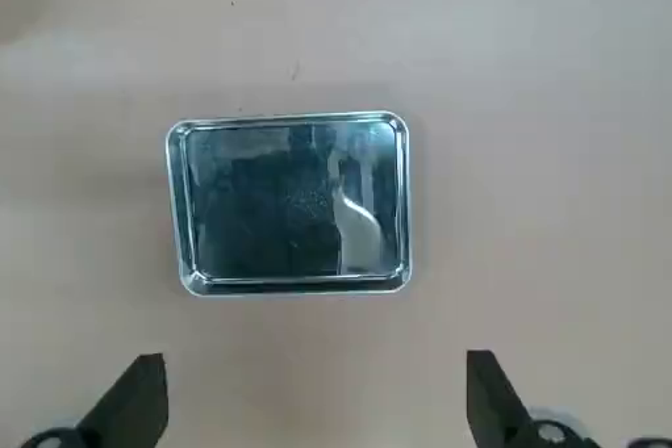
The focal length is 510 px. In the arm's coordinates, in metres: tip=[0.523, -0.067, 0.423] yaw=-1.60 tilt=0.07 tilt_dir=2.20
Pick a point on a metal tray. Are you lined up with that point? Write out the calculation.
Metal tray: pixel (289, 204)
Going straight down, the gripper lands at: (364, 165)
Offset right in the image ≈ -0.085 m
Offset up in the image ≈ -0.043 m
Image right, in the arm's axes = (cos(yaw), sin(yaw)) = (cos(-1.60), sin(-1.60)) = (-0.029, -1.000)
Image up, in the arm's axes = (-sin(yaw), cos(yaw)) = (1.000, -0.029)
Move = offset right · image right + offset up · image up = -0.085 · (-0.029, -1.000) + (-0.043) · (1.000, -0.029) = (-0.041, 0.086) m
Target = tip + move = (0.523, -0.067) + (-0.041, 0.086) = (0.482, 0.019) m
Distance to move = √((-0.041)² + 0.086²) = 0.095 m
Lined up (within 0.02 m)? 0.095 ≥ 0.02, so no
